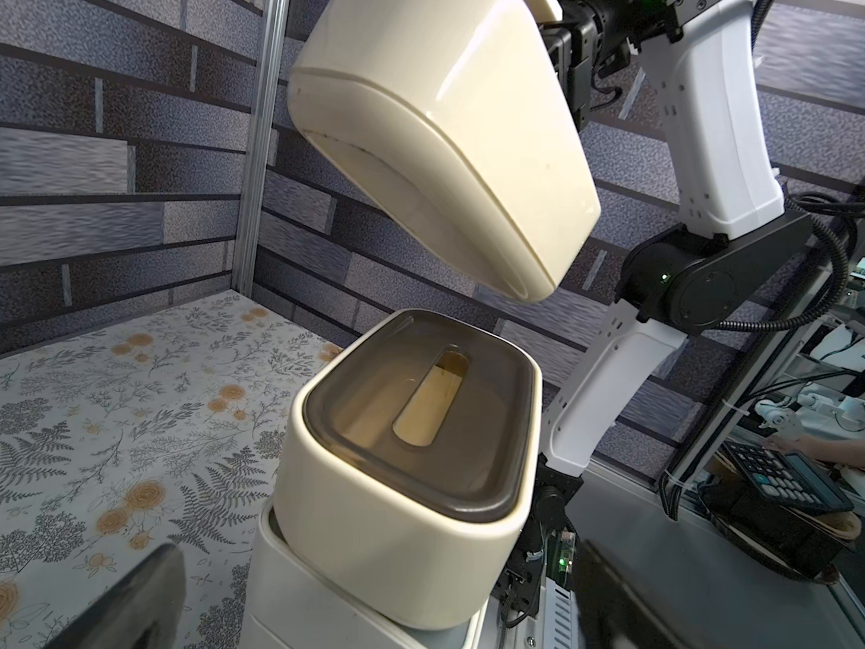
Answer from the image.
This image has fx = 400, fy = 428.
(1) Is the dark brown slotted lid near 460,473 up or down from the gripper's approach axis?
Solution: down
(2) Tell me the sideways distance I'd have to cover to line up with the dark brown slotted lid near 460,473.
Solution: 3.8cm to the right
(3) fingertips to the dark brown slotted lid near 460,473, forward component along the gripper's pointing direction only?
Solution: 6.8cm
